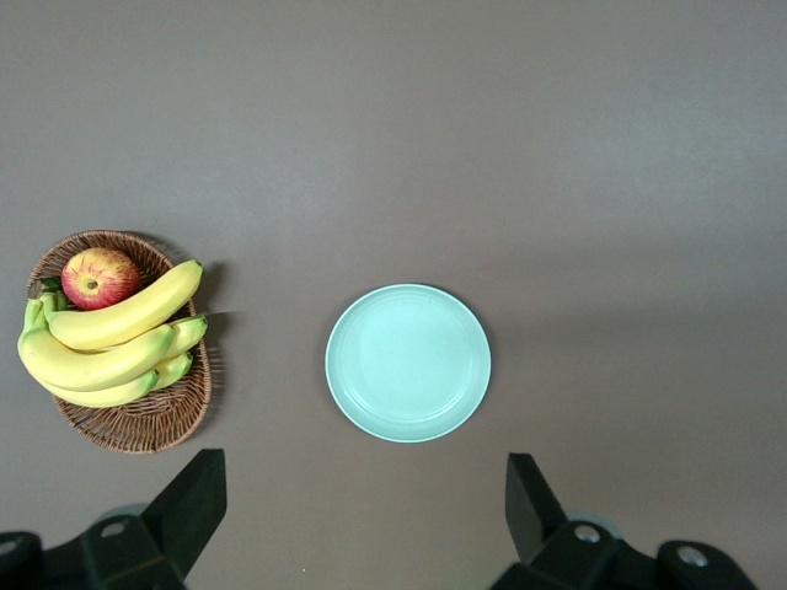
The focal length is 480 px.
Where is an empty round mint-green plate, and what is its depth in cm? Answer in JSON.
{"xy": [407, 363], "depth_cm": 59.4}
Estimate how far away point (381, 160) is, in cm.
55.7
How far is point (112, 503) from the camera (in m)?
0.645
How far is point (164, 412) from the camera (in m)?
0.609
